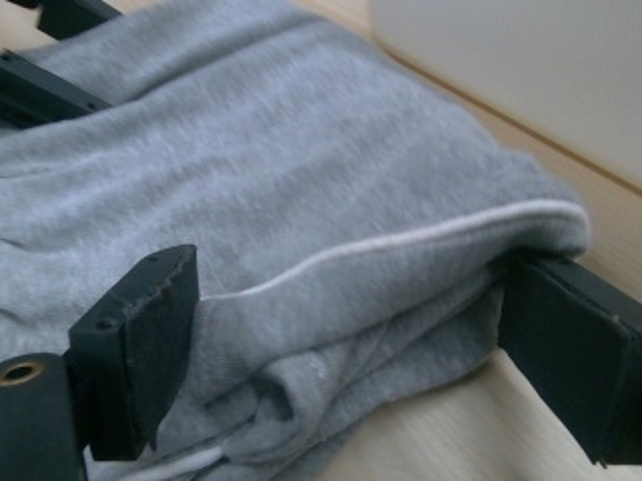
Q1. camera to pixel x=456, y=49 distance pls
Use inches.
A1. Roughly 6.7 inches

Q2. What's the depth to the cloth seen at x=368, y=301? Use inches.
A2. Roughly 3.7 inches

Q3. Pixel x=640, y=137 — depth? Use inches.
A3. Roughly 5.2 inches

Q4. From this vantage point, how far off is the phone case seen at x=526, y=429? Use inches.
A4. Not in this picture

